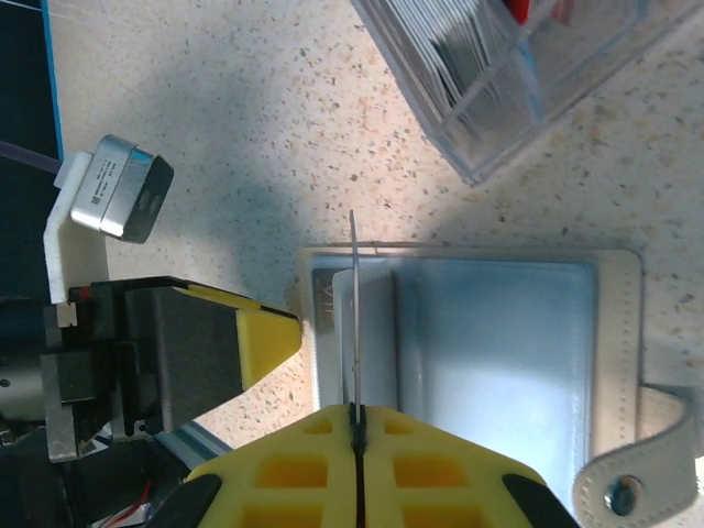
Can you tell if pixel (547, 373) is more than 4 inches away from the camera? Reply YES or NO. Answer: YES.
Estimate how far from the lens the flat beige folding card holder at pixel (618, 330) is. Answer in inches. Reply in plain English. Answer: From the viewpoint of this photo, the flat beige folding card holder at pixel (618, 330) is 5.2 inches away.
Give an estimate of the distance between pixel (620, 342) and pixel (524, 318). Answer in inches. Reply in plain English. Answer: The estimated distance from pixel (524, 318) to pixel (620, 342) is 1.2 inches.
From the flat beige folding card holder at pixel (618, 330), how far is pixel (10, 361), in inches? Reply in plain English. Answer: A straight line from the flat beige folding card holder at pixel (618, 330) to pixel (10, 361) would be 9.0 inches long.
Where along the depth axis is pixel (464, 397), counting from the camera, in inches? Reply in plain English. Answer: Pixel (464, 397) has a depth from the camera of 6.6 inches.
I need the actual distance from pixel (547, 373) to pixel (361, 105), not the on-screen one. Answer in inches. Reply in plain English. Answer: Going straight from pixel (547, 373) to pixel (361, 105) covers 5.4 inches.
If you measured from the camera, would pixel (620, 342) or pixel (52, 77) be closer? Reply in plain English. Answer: Between pixel (52, 77) and pixel (620, 342), the nearer to the camera turns out to be pixel (620, 342).
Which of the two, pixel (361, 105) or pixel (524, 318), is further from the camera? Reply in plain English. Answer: Of pixel (361, 105) and pixel (524, 318), the camera is farther from pixel (361, 105).
